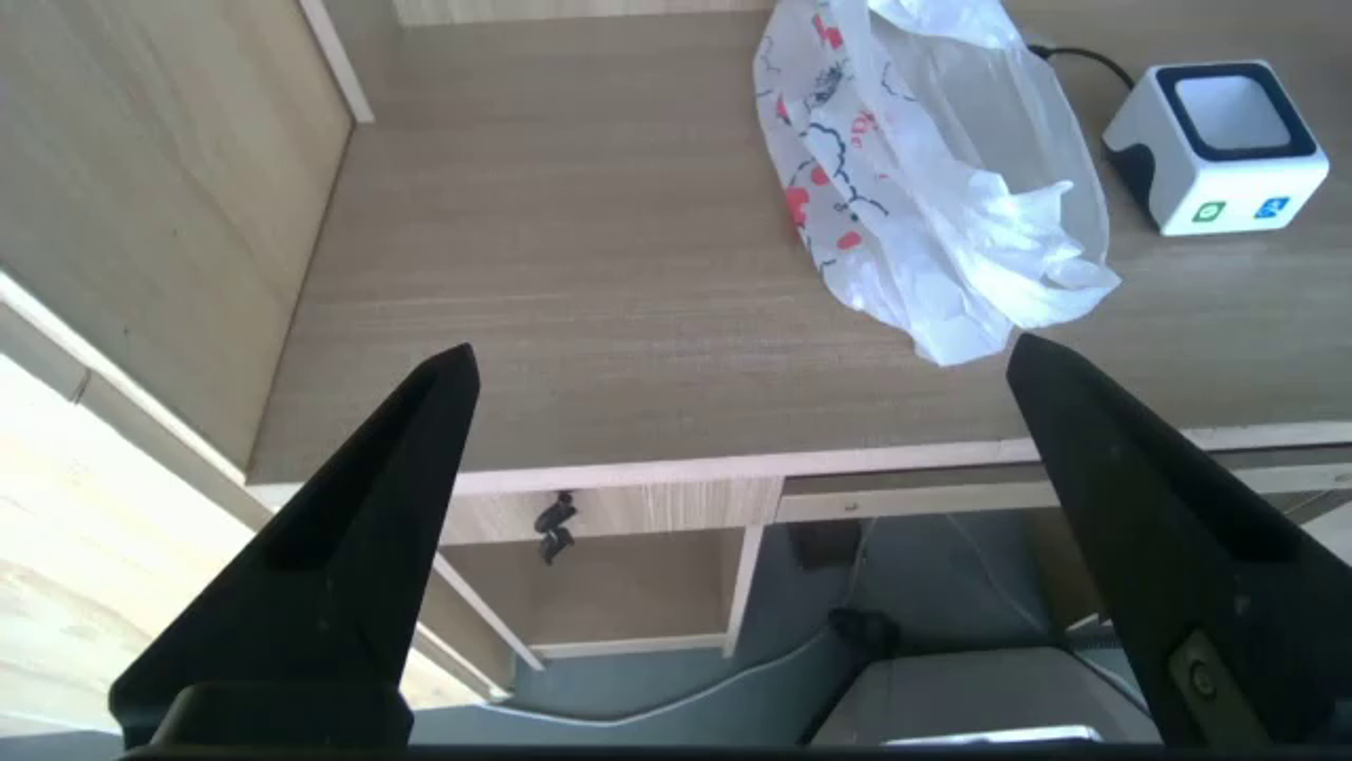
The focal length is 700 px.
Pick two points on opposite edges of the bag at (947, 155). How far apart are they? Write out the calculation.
Real size ≈ 21.6 cm
Endpoints: (791, 210), (1071, 113)
Apparent size = √((1071 - 791)² + (210 - 113)²) = 296 px
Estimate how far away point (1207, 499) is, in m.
0.085
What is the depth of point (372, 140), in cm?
54.7
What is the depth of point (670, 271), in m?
0.472
